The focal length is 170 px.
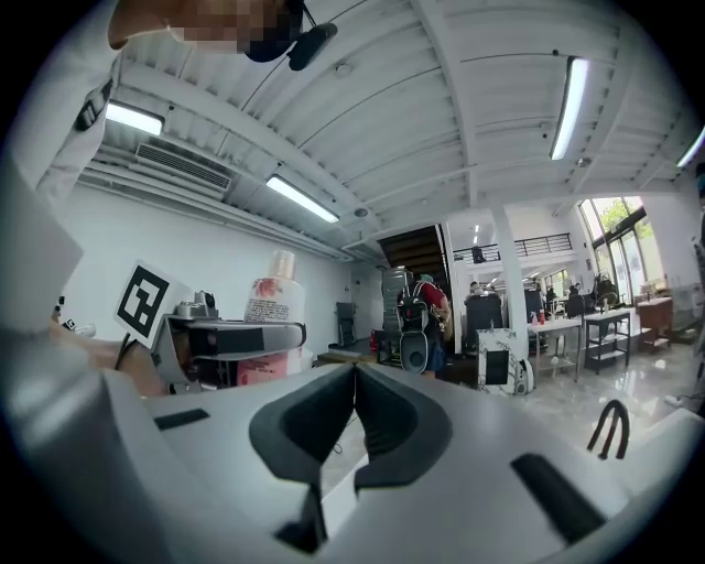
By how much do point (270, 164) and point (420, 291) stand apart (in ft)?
8.154

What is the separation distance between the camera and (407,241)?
12.033 feet

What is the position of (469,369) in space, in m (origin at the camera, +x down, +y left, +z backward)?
(1.376, -1.785, -2.112)

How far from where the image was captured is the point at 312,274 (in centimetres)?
391.4

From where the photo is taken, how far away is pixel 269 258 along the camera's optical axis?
303.5cm

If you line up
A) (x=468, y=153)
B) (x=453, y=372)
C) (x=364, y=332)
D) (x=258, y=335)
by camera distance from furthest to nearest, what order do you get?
1. (x=364, y=332)
2. (x=453, y=372)
3. (x=468, y=153)
4. (x=258, y=335)

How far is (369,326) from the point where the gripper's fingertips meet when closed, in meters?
5.911

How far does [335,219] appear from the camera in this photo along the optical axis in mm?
2569

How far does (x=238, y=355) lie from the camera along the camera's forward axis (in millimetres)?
125

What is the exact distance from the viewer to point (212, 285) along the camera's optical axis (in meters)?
2.123

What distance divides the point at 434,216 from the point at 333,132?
211.8 cm

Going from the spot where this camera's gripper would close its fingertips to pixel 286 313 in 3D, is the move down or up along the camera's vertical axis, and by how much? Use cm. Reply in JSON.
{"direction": "up", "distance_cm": 2.1}

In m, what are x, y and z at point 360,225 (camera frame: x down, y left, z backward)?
(-1.216, -0.117, -3.479)

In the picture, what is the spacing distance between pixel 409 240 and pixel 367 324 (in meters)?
3.286

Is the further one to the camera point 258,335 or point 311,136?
point 311,136

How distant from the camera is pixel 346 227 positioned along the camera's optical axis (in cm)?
357.4

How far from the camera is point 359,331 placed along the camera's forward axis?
5.285 meters

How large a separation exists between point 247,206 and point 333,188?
5.418 feet

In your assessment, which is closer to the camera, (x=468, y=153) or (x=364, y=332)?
(x=468, y=153)

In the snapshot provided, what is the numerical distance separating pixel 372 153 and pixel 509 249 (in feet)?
7.876

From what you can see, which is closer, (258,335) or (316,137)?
(258,335)

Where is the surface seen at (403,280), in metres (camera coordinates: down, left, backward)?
(-0.022, -0.949, -3.183)

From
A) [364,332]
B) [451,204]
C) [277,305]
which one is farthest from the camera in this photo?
[364,332]

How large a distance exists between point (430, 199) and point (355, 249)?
6.901ft

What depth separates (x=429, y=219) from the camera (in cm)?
276.4

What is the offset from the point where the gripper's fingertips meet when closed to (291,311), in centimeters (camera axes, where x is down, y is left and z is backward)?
(-2.3, 5.8, -5.6)

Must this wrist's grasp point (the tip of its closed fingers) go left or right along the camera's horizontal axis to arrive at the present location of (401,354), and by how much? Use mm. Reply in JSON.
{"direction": "right", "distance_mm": 548}
